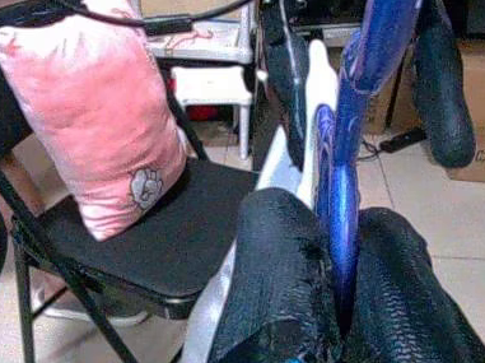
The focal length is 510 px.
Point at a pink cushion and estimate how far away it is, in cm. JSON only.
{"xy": [87, 84], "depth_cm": 81.9}
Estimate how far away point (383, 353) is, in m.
0.062
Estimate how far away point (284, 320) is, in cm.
6.1
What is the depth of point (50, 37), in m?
0.785
